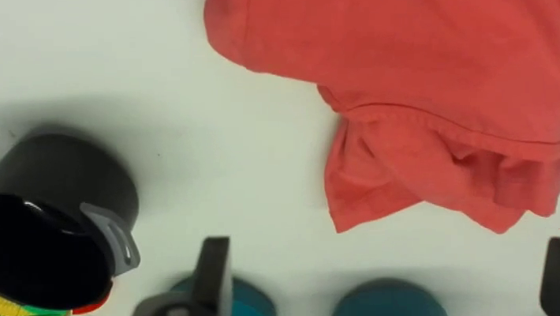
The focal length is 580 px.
Along the camera's viewing axis, the towel located at (427, 3) is 33.8 cm out.
From where the picture was taken, the spot at (98, 125) is about 43.2 cm away.
Of the spot at (289, 73) and the spot at (224, 195), the one in front from the camera's view is the spot at (289, 73).
Taking depth into account, the spot at (505, 217) and the towel located at (427, 3) are 17.7 cm apart.
The spot at (505, 217) appears at a camera distance of 42.3 cm.
The z-distance from the camera to the spot at (289, 91) is 40.5 cm.
